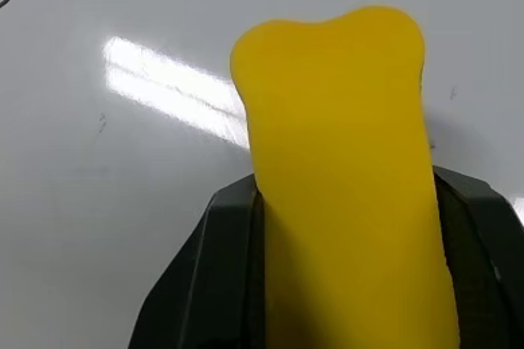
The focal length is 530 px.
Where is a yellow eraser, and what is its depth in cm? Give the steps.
Position in the image: (358, 281)
Edge pixels: (264, 211), (435, 191)
Apparent span = sqrt((435 - 264)^2 + (211 - 191)^2) = 172 px
Real span ≈ 2.8 cm
Depth = focal length * real span / apparent span = 530 * 2.8 / 172 = 8.6 cm
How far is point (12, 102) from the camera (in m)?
0.158
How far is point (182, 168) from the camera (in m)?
0.147
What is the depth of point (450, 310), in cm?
8.0
